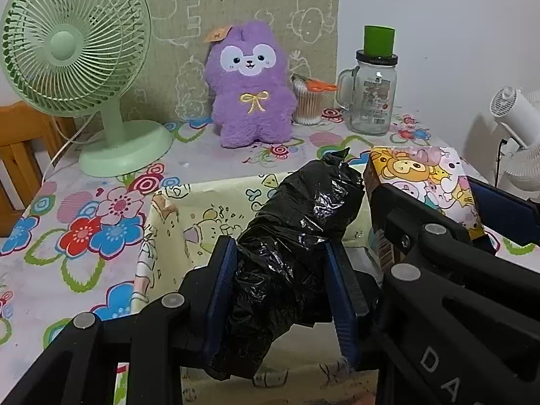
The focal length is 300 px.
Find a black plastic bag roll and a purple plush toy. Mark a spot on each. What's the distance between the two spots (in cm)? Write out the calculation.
Black plastic bag roll: at (278, 278), depth ≈ 10.7 cm
Purple plush toy: at (253, 107), depth ≈ 45.2 cm
Difference across the image ≈ 13.8 cm
Depth difference = 45.2 − 10.7 = 34.5 cm
Total distance = √(difference across the image² + depth difference²) = √(13.8² + 34.5²) = 37.2 cm
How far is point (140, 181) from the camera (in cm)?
39.6
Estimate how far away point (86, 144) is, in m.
0.453
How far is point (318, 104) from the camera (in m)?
0.532
